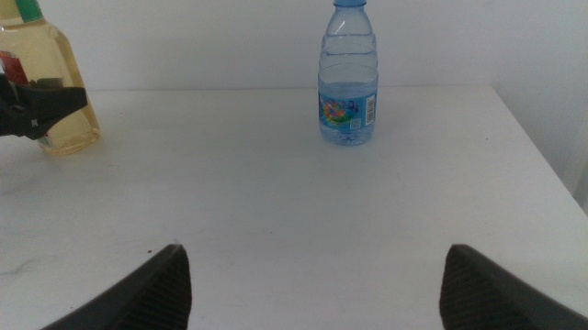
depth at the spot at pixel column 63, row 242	359mm.
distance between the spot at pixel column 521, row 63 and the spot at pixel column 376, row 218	382mm.
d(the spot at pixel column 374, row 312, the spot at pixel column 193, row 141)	308mm.
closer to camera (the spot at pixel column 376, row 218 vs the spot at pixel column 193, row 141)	The spot at pixel column 376, row 218.
